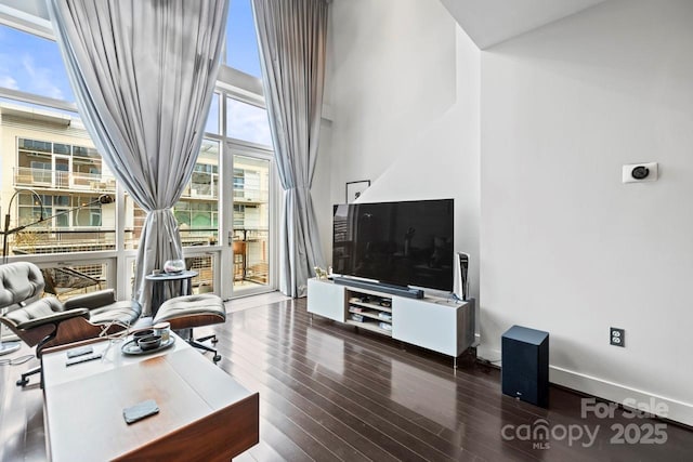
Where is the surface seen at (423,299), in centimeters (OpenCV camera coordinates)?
(71, 63, 280)

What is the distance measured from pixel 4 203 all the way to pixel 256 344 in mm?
2777

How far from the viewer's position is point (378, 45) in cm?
470

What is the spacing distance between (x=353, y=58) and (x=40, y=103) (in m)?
4.08

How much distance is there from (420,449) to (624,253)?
1.73 m

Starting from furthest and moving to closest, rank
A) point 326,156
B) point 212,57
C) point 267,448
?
point 326,156 > point 212,57 > point 267,448

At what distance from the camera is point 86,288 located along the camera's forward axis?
136 inches

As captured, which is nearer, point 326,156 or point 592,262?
point 592,262

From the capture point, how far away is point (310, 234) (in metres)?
4.93

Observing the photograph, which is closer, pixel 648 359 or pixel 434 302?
pixel 648 359

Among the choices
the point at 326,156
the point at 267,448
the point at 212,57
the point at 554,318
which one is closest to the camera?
the point at 267,448

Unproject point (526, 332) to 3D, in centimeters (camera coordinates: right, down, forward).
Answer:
(127, 71, 215)

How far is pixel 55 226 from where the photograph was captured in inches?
128

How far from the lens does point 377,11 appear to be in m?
4.69

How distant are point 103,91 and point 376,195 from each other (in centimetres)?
307

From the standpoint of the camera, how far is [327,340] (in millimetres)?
3078

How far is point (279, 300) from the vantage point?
4.54 meters

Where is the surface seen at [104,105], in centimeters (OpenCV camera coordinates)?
(-248, -129, 313)

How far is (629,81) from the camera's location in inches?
75.2

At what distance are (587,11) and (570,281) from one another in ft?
6.00

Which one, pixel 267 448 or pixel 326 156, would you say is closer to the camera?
pixel 267 448

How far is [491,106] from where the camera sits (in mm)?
2496

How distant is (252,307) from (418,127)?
3.35m
